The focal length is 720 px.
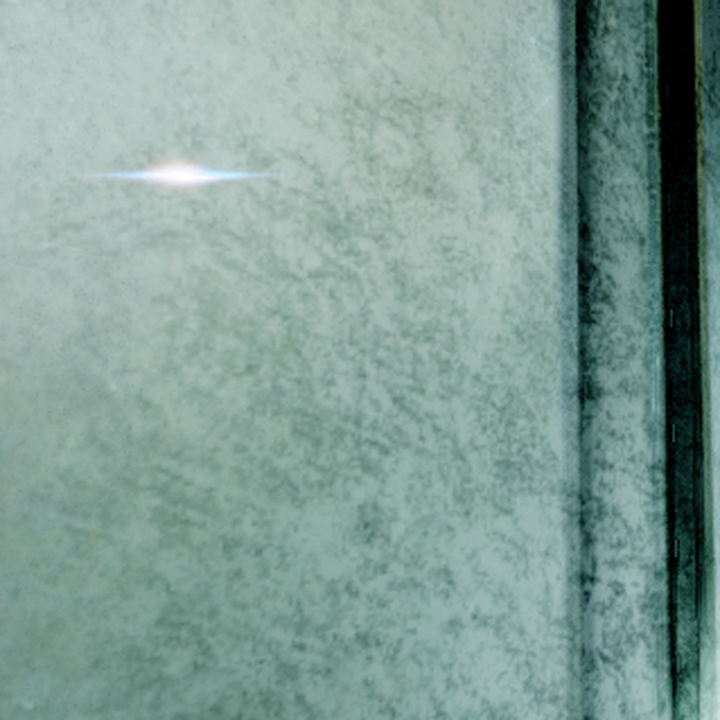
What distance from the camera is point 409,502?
102 cm

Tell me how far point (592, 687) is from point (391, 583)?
1.21 ft

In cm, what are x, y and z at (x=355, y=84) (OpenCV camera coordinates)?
(-1, -37, 95)

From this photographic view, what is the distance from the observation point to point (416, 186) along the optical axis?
98 centimetres

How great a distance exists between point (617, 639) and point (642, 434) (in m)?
0.30

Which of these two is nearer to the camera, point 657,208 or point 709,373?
point 657,208

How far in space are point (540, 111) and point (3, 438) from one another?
2.60ft

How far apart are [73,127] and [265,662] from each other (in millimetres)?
677

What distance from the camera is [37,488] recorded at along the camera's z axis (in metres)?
0.91

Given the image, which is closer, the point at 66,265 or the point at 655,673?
the point at 66,265

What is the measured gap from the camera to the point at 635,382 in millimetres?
1104

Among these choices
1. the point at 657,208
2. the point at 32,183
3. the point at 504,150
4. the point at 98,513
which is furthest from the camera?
the point at 657,208

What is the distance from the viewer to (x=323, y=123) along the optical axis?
37.1 inches

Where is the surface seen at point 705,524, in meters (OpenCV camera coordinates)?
(0.58, 0.27, 1.18)

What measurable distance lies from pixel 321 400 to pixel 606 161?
1.84ft

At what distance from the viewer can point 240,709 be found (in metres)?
0.99

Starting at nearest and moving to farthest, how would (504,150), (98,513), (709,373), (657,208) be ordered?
(98,513) → (504,150) → (657,208) → (709,373)

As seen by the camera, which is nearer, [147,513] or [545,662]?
[147,513]

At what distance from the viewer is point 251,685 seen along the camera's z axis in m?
0.99

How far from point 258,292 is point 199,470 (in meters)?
0.22

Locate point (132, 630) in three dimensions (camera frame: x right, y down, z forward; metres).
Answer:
(-0.24, 0.29, 0.95)

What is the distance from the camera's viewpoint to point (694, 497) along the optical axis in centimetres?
117

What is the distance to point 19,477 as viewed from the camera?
0.90 m
